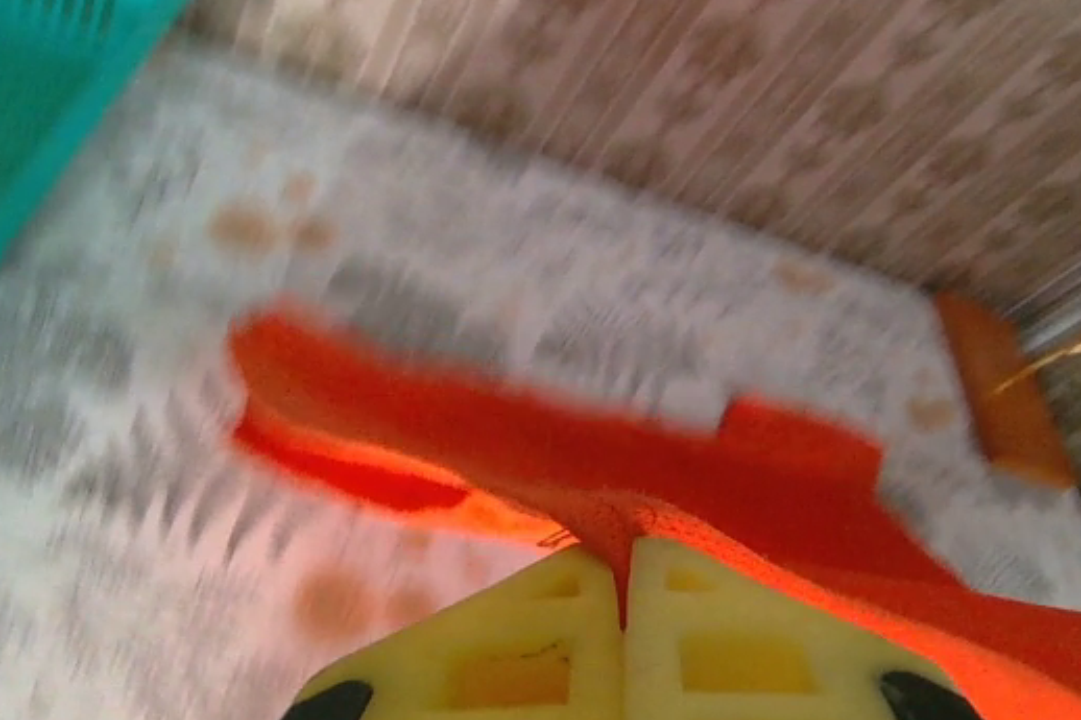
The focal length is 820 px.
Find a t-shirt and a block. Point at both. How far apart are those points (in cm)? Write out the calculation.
T-shirt: pixel (562, 445), depth ≈ 52.7 cm
Block: pixel (998, 401), depth ≈ 84.2 cm
Offset in the image plane ≈ 43.6 cm
Depth offset = 84.2 - 52.7 = 31.5 cm
Distance = √(offset in the image plane² + depth offset²) = √(43.6² + 31.5²) = 53.8 cm
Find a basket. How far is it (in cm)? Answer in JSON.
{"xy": [19, 59], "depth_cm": 49.3}
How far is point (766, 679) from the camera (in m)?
0.073
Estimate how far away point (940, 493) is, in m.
0.725
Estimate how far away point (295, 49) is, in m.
0.607
